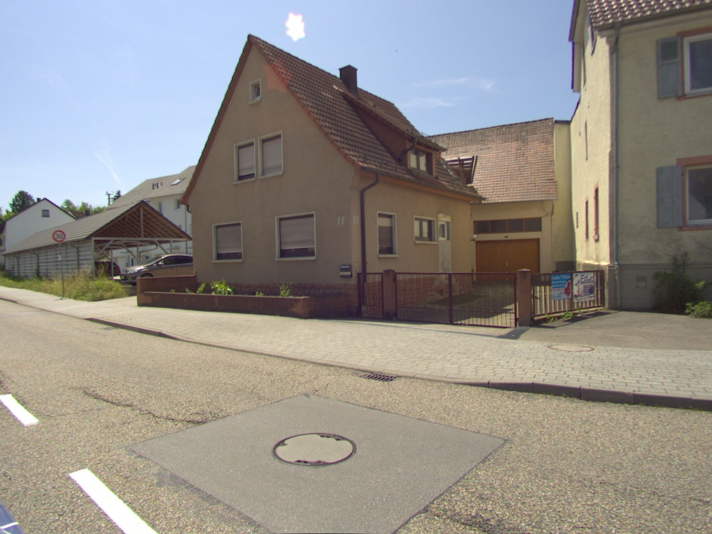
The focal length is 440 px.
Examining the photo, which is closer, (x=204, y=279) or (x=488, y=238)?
(x=204, y=279)

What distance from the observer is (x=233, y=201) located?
16.0m

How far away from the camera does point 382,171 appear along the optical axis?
13109 mm

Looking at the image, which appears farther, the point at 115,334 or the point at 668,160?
the point at 668,160

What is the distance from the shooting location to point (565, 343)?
8012 millimetres

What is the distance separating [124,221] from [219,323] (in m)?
22.9

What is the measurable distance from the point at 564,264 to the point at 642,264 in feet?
45.7

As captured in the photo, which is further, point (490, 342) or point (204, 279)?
point (204, 279)

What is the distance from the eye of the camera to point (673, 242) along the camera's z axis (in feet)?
38.3

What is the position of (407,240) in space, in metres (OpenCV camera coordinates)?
(1.76, -0.87, 15.55)

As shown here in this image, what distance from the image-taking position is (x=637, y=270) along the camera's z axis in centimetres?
1187

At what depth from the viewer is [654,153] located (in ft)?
38.6

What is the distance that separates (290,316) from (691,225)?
10196 mm

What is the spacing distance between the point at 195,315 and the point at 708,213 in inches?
538

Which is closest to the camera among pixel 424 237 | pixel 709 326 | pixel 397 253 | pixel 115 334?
pixel 709 326

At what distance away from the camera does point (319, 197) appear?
13645 mm

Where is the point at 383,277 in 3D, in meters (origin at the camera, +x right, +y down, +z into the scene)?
(0.76, 0.27, 12.38)

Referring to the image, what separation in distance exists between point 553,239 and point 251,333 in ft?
67.7

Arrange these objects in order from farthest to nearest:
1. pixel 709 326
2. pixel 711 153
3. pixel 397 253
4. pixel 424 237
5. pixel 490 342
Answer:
pixel 424 237 → pixel 397 253 → pixel 711 153 → pixel 709 326 → pixel 490 342

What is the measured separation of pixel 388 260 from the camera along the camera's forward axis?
14.5m

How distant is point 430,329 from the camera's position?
985 cm

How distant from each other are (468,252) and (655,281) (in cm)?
875

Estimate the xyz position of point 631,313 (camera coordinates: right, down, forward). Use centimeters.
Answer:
(678, 110, 1148)
